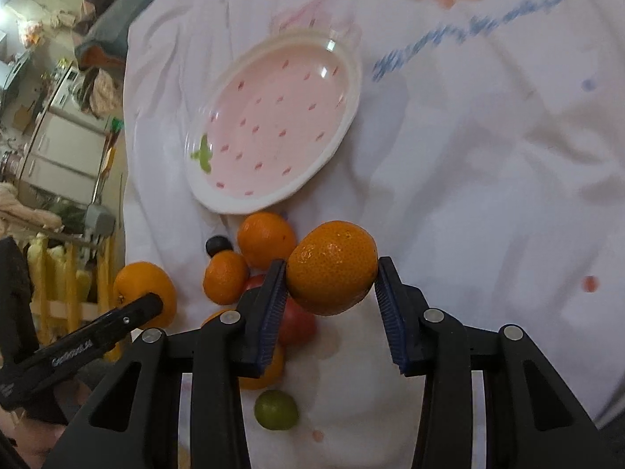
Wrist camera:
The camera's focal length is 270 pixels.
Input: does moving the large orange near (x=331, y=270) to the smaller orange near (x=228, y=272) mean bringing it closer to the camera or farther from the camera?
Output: farther
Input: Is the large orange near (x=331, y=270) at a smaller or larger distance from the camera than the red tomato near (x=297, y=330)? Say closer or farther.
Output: closer
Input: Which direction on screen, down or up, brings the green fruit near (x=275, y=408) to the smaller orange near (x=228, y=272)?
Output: up
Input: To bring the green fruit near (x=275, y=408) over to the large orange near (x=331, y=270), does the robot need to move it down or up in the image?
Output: up
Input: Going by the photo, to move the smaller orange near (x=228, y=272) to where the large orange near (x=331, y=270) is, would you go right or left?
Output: right
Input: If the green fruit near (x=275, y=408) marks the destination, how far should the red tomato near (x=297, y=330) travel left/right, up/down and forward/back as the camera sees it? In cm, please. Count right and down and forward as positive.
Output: -1.5, 5.4, -2.2
